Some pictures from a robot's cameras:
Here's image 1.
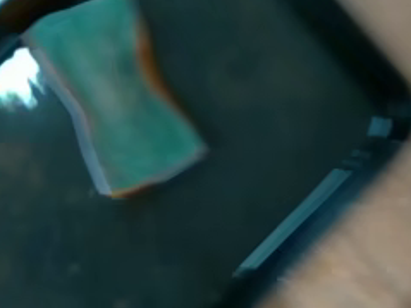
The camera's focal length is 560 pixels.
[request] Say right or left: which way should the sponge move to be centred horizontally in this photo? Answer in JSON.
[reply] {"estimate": "right"}
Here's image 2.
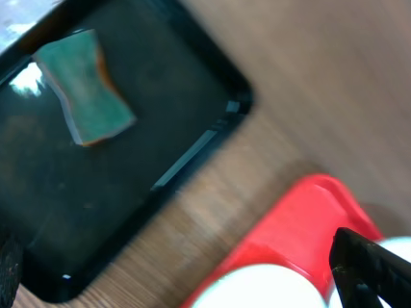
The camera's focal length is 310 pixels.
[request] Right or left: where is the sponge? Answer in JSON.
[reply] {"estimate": "left"}
